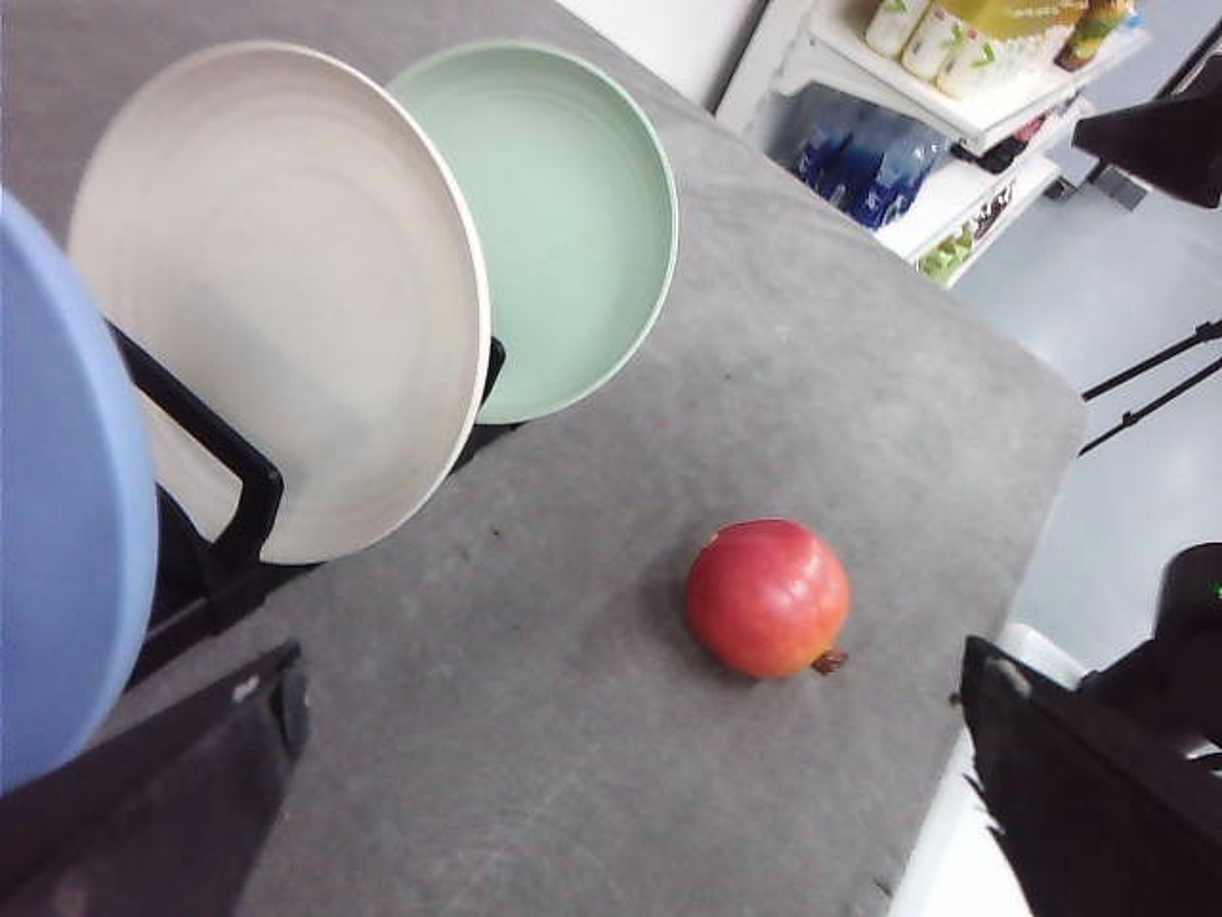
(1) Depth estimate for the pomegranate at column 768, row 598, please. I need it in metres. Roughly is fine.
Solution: 0.41 metres.
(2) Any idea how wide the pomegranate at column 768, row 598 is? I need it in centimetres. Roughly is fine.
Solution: 8 centimetres.
